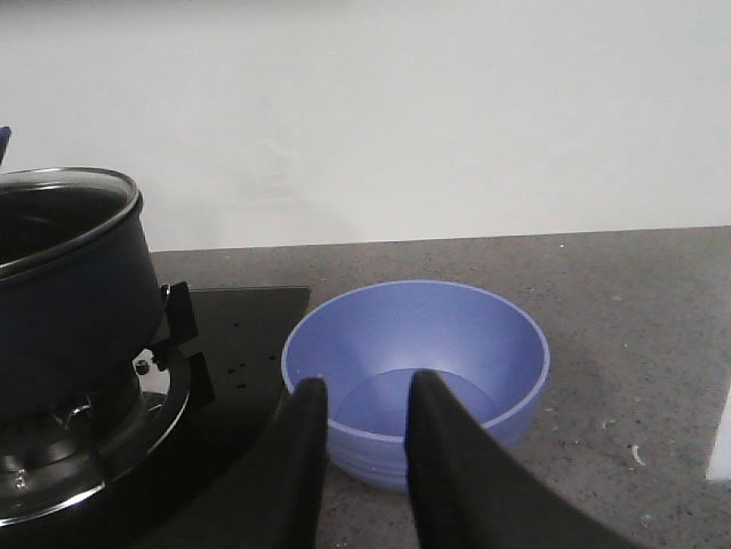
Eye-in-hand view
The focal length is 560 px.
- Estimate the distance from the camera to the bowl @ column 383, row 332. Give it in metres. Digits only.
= 0.408
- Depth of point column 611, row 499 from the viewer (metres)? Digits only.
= 0.303
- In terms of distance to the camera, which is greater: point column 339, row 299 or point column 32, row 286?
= point column 339, row 299
